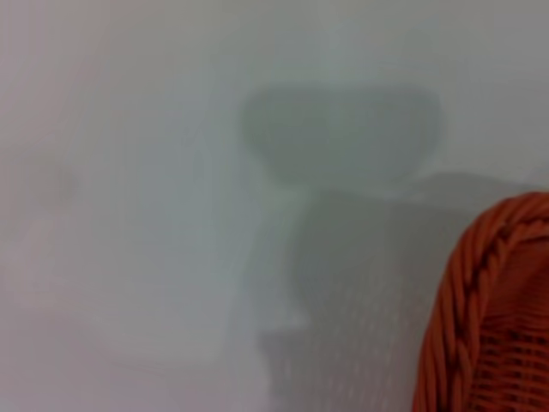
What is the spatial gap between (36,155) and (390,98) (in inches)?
7.30

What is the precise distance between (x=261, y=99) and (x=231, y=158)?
0.035 m

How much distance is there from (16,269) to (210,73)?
139 mm

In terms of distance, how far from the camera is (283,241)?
0.832ft

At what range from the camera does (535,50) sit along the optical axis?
26.8 cm

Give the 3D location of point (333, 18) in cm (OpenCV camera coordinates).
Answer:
(3.4, -10.1, 27.8)

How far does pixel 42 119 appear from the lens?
27.9cm

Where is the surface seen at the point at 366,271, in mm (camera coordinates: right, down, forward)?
(46, 30, 248)

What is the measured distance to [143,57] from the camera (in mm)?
282

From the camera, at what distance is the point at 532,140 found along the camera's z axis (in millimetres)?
258

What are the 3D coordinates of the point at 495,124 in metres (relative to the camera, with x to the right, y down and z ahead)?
(0.112, -0.041, 0.260)

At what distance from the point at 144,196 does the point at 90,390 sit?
9.5cm

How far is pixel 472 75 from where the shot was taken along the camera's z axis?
0.267 m

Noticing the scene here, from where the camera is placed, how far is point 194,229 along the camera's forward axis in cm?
25.9

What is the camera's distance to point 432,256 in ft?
0.813

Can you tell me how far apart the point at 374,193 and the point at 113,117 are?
141 millimetres

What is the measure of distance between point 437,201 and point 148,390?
163 millimetres

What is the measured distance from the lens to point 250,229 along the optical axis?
25.6 cm
